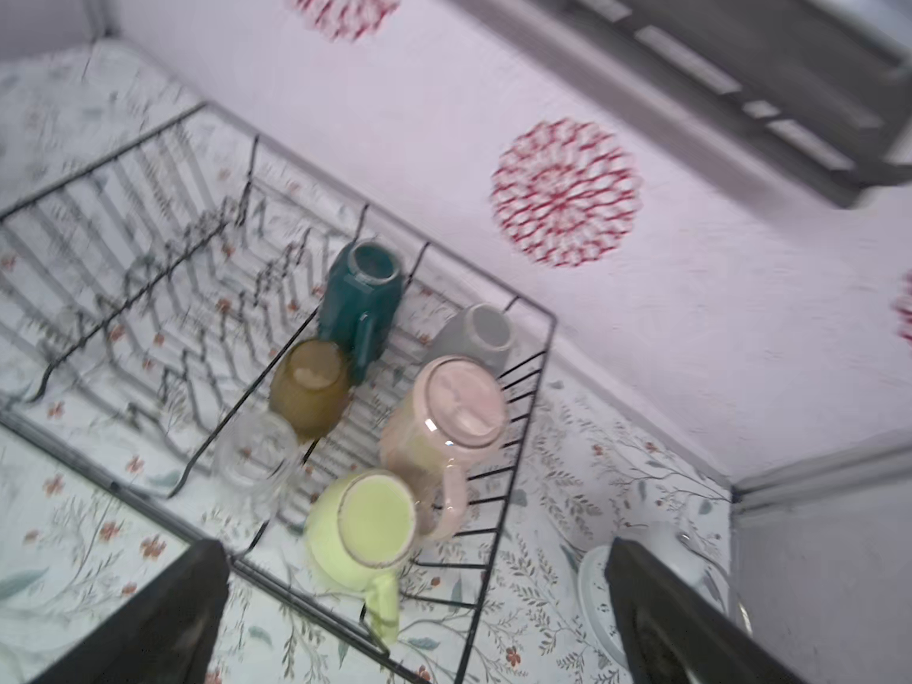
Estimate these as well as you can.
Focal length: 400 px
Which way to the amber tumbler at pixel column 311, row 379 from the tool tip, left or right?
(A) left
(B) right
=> A
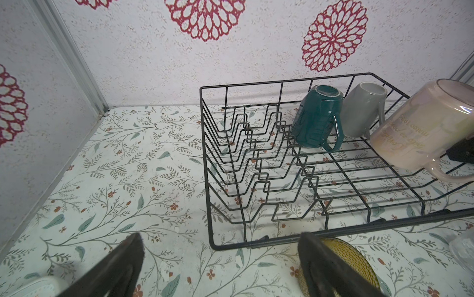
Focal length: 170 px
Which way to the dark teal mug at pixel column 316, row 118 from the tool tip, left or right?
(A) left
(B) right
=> B
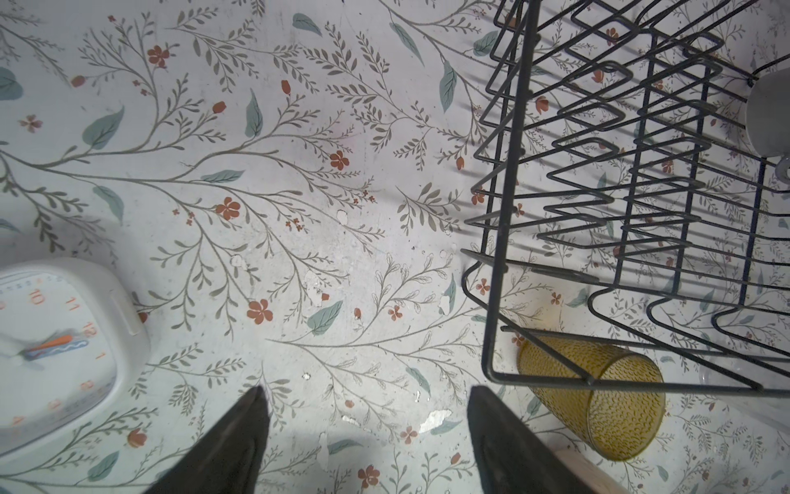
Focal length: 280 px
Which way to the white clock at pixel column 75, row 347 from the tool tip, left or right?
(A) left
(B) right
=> A
